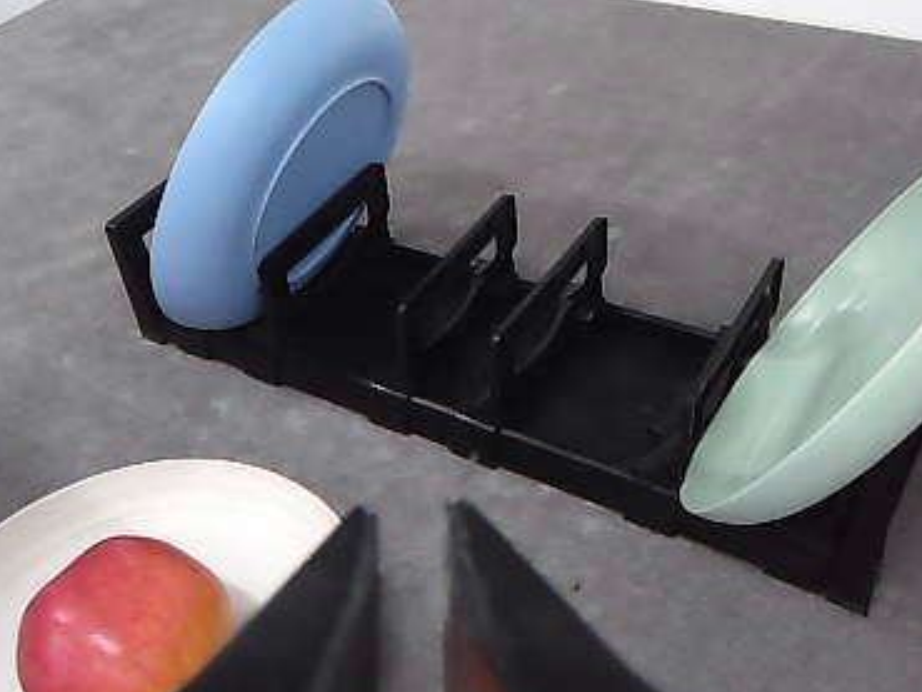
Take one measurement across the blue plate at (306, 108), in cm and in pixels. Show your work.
Real span ~ 18.3 cm
Opposite edges: (156, 296), (391, 11)
Span in the image = sqrt((391 - 156)**2 + (296 - 11)**2) = 369 px
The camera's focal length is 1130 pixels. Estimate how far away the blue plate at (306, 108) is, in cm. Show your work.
Depth = focal length * real span / span in the image = 1130 * 18.3 / 369 = 56.0 cm
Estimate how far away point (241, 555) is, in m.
0.50
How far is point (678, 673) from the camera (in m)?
0.44
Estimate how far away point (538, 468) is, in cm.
51.9
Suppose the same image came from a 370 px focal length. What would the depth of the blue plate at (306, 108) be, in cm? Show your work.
Depth = focal length * real span / span in the image = 370 * 18.3 / 369 = 18.3 cm
